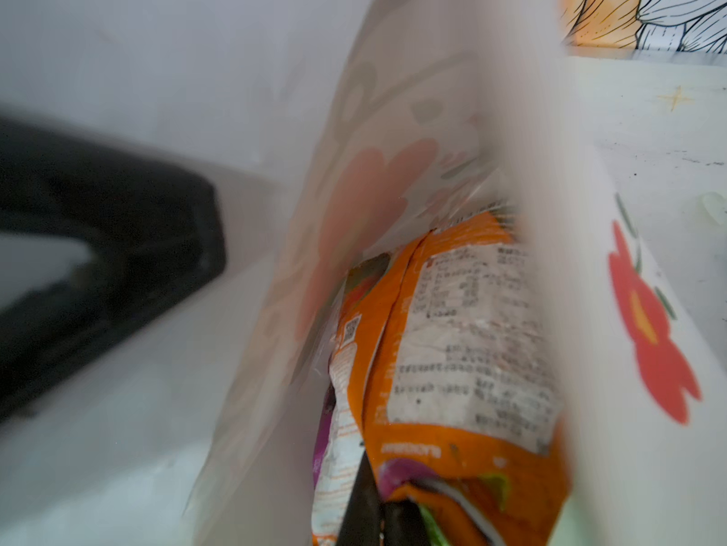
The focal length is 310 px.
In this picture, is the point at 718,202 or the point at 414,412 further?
the point at 718,202

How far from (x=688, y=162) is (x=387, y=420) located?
0.43 meters

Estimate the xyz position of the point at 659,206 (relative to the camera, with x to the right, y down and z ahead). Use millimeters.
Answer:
(302, -64, 298)

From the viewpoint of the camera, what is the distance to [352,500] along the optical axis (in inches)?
2.60

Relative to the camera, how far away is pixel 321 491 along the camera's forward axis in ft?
0.30

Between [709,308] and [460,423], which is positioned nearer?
[460,423]

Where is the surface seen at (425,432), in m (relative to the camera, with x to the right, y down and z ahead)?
(0.015, 0.035, 0.070)

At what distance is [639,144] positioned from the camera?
12.96 inches

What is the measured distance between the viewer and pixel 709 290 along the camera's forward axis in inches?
10.06

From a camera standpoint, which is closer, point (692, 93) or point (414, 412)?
point (414, 412)

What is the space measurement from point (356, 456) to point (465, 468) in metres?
0.03

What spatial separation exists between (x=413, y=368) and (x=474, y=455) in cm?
2.3

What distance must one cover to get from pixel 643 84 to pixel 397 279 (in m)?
0.46

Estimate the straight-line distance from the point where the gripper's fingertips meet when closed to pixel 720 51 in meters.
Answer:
0.58

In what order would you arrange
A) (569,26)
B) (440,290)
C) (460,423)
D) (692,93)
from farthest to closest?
(569,26) > (692,93) > (440,290) > (460,423)

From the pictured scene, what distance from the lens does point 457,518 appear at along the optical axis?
6.2 centimetres

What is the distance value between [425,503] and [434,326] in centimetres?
3.9

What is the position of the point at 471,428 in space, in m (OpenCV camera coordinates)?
(0.025, 0.033, 0.067)

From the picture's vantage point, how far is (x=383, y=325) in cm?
9.3

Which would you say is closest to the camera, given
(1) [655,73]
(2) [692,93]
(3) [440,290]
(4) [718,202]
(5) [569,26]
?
(3) [440,290]

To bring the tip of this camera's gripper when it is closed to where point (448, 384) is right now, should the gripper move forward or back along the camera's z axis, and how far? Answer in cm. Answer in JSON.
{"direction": "back", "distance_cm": 1.9}

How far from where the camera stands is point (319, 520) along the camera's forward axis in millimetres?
88

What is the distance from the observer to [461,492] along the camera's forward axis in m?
0.06

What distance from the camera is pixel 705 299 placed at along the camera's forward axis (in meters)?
0.25

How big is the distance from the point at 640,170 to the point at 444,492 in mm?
407

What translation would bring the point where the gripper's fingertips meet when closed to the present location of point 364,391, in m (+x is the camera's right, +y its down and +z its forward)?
(-0.004, -0.024, -0.007)
